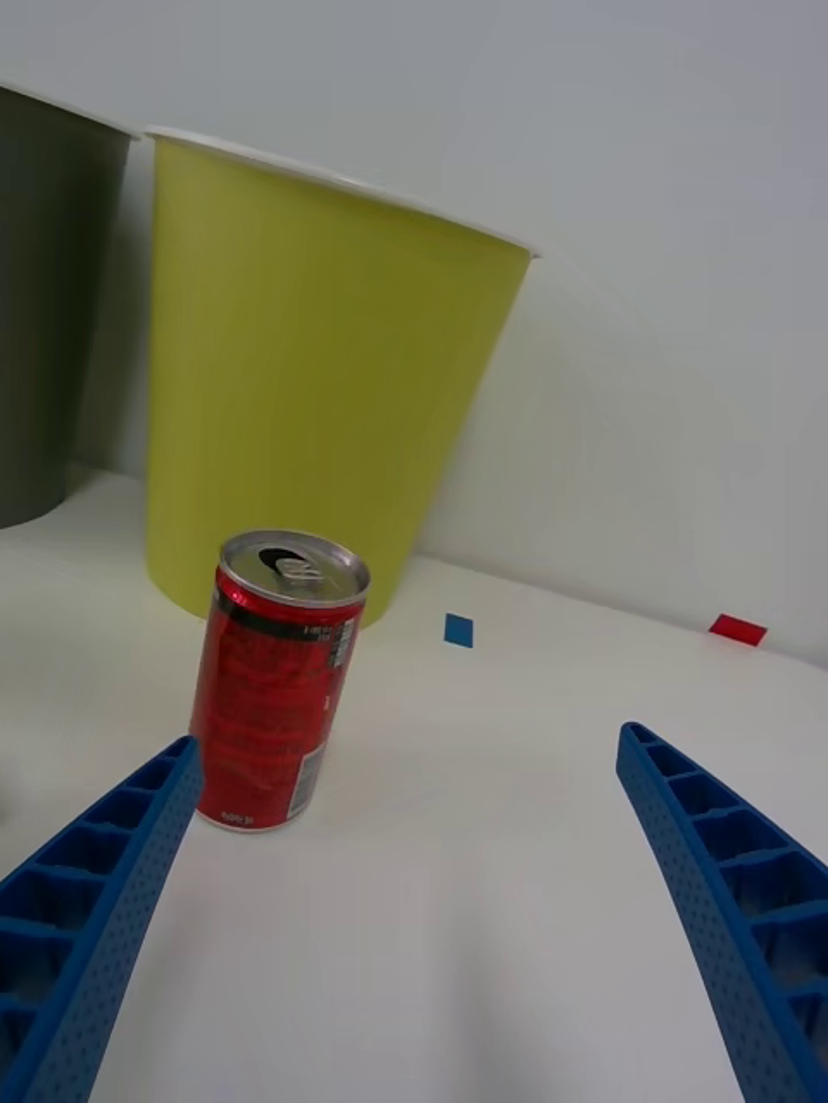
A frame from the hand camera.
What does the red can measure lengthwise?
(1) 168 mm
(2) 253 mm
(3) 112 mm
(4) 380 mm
(3)
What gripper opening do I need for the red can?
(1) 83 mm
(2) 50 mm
(2)
